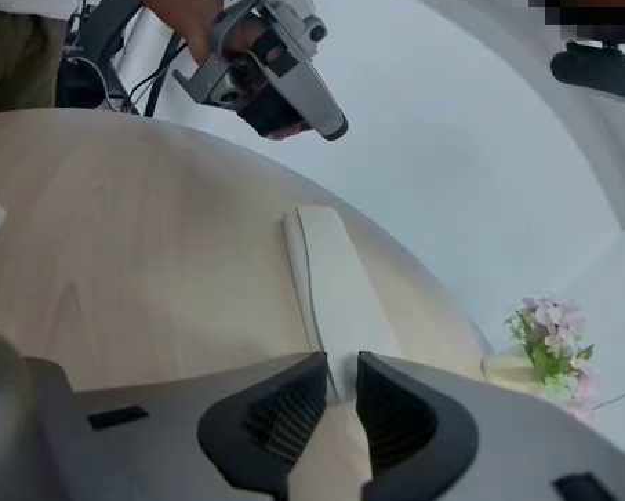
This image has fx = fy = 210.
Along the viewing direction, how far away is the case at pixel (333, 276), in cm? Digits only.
15.1
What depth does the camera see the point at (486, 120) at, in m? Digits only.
0.364
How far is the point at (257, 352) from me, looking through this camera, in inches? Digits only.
4.0
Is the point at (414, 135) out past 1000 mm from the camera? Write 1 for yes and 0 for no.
0
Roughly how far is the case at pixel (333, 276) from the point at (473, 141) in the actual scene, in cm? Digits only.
54.8
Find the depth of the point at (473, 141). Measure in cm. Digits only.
39.7
